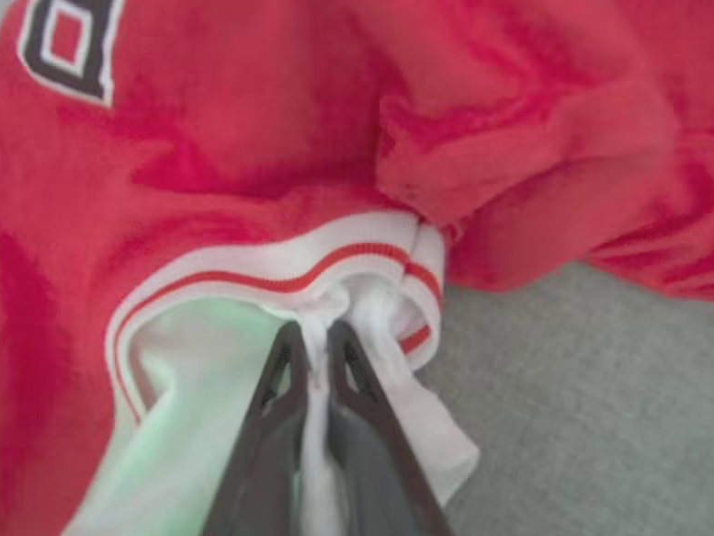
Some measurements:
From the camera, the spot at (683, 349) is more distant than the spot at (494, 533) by 2.3 cm.
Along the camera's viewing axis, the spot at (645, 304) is 15.0 cm out.
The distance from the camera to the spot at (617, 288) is 15.2 cm.
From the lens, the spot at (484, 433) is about 13.2 cm away.
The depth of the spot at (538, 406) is 13.6 cm.
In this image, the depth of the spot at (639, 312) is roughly 14.9 cm.
